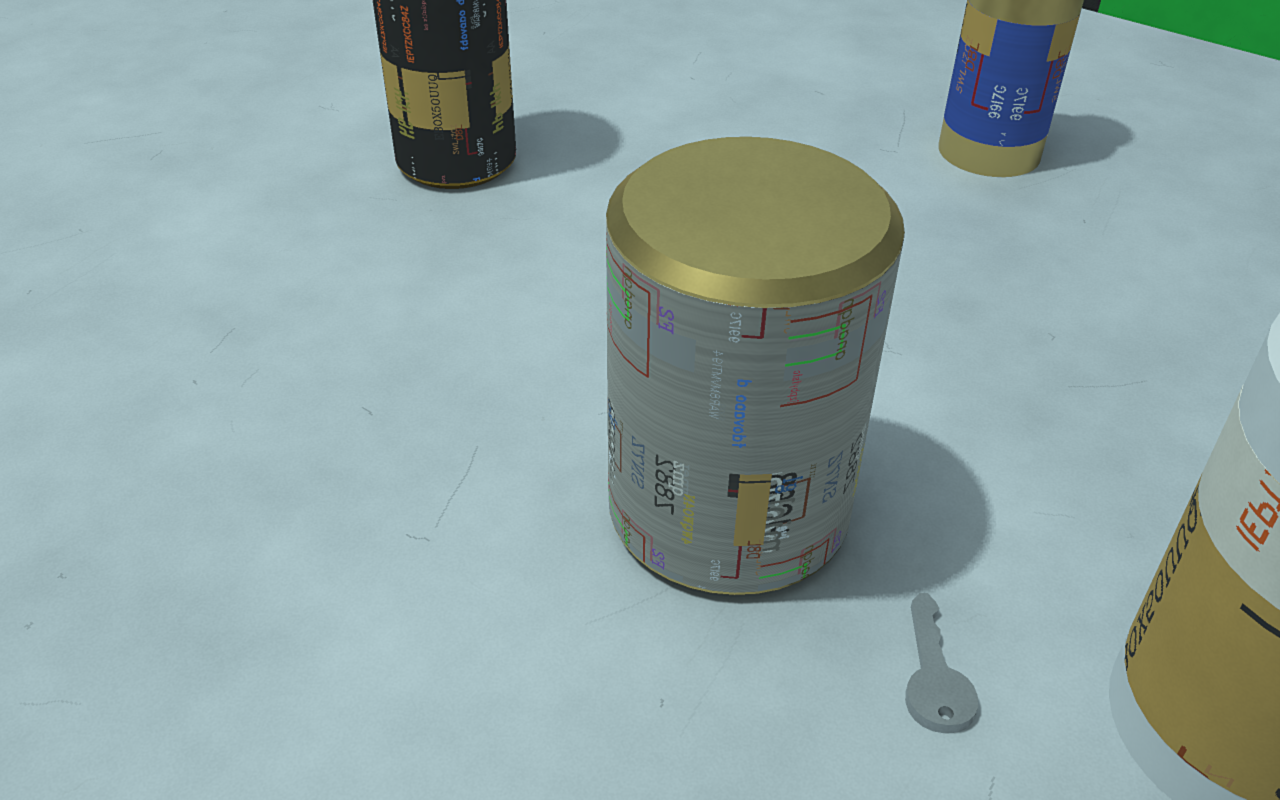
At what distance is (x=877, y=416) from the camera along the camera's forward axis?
1.290 ft

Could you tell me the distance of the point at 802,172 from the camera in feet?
0.979

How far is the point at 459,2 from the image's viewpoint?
1.457ft

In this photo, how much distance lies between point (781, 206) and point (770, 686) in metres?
0.127

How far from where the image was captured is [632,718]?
0.303 meters

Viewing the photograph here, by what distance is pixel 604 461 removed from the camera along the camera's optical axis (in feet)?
1.231

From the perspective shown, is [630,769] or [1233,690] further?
[630,769]

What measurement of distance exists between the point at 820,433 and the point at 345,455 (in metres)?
0.163

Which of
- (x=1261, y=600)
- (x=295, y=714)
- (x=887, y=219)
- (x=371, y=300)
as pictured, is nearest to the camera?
(x=1261, y=600)

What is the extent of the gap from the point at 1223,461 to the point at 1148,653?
0.059 metres

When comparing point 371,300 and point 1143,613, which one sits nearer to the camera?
point 1143,613

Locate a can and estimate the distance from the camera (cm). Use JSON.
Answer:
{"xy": [743, 356], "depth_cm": 27.3}

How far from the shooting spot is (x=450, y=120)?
474 mm

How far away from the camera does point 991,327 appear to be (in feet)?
1.414

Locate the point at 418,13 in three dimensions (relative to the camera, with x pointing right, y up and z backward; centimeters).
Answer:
(-8.5, 14.8, -44.5)

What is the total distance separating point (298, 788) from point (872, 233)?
195mm

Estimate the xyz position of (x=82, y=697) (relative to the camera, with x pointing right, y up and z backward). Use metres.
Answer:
(-0.147, -0.078, -0.306)

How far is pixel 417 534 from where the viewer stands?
1.150ft
